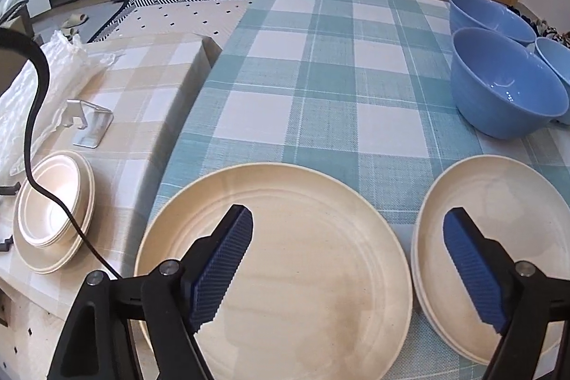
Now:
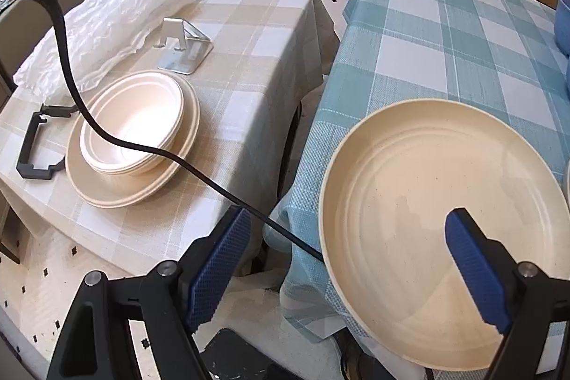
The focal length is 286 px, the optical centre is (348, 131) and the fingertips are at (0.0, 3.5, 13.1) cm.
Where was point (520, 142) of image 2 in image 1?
[346, 192]
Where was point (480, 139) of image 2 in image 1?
[304, 195]
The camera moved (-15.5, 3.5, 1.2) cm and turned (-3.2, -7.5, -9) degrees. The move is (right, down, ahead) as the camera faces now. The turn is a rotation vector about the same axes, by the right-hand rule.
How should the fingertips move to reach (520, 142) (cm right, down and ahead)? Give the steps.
Same point in image 1: (346, 192)
Lens distortion: too large to triangulate
Depth ≈ 26.2 cm
Right of the camera ≈ 18.1 cm
Down from the camera ≈ 1.2 cm
From the fingertips = (right, down, depth) − fingertips = (18.1, 1.2, 26.2) − (0.0, 3.5, 13.1) = (18.1, -2.3, 13.1) cm
Between the fingers? no
